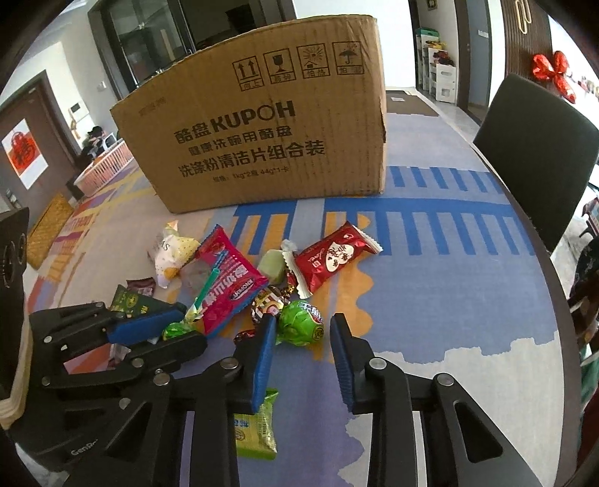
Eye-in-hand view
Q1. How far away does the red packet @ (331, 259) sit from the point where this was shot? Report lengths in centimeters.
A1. It's about 14.3cm away.

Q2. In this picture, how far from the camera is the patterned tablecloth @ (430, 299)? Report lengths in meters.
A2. It's 0.130m away.

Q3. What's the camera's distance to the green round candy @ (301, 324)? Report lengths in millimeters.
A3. It's about 116mm away.

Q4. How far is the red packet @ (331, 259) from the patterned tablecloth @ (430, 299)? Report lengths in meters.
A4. Somewhere around 0.070m.

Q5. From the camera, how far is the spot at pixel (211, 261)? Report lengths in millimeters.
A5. That's 162mm.

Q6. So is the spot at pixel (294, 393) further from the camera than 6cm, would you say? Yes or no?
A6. yes

